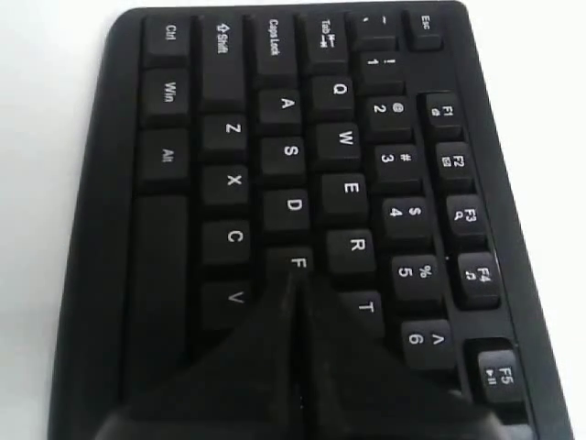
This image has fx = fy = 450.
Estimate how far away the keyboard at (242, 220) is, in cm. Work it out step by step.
True size ≈ 14.2 cm
Edge pixels: (75, 220), (517, 220)
Size in pixels = 517 - 75 = 442 px
Depth = focal length · true size / size in pixels = 450 · 14.2 / 442 = 14.5 cm
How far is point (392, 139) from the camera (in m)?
0.155
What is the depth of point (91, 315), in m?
0.132
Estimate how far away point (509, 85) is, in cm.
18.9
